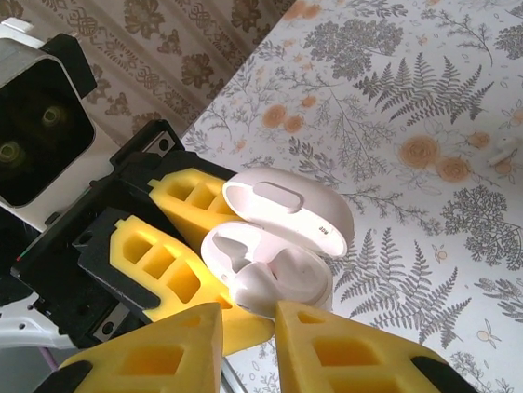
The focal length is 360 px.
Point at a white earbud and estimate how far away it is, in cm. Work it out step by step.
Position in the image: (507, 144)
Edge pixels: (488, 163), (515, 136)
Size in pixels = sqrt((515 - 488)^2 + (163 - 136)^2) = 38 px
Actual size: about 3.7 cm
Depth = focal length * actual size / size in pixels = 360 * 3.7 / 38 = 35.1 cm
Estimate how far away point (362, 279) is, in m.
0.38
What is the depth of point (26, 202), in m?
0.12
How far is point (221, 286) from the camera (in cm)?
11.6
